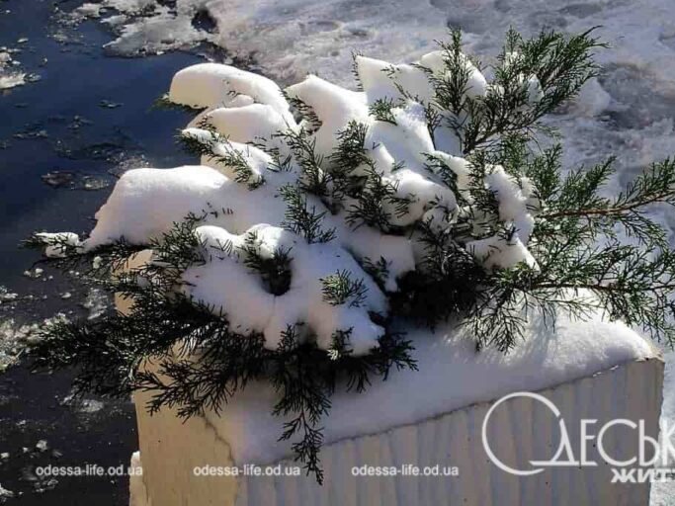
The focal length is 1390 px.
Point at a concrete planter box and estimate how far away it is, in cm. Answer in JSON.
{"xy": [420, 450], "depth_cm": 140.3}
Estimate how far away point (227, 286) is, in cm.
136.6
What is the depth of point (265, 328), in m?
1.363
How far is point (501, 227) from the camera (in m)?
1.433
